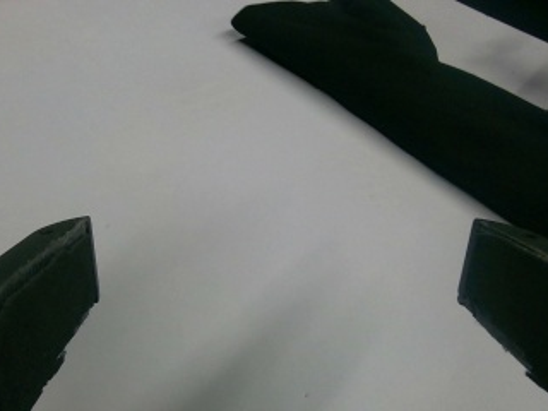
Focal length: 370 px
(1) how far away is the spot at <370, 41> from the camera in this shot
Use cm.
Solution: ~33.4 cm.
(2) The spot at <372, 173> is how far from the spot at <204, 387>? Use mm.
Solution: ~177 mm.
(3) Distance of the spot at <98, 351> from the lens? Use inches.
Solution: ~5.9 in.
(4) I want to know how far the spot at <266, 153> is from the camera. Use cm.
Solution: ~25.1 cm.
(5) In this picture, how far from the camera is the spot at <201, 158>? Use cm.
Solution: ~23.4 cm.
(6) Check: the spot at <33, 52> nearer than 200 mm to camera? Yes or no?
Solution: No.
